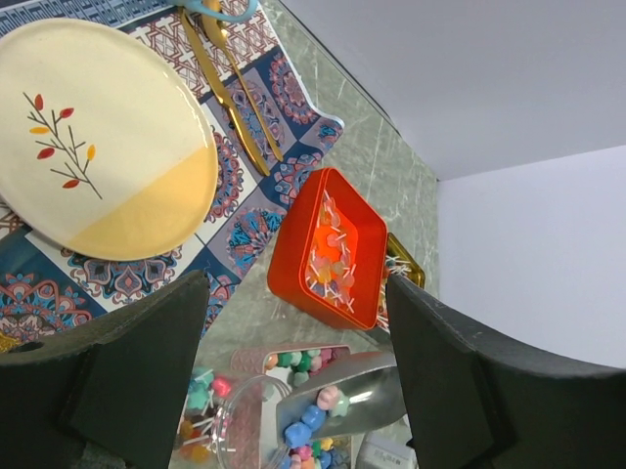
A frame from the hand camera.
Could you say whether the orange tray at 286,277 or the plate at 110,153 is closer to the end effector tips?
Go with the plate.
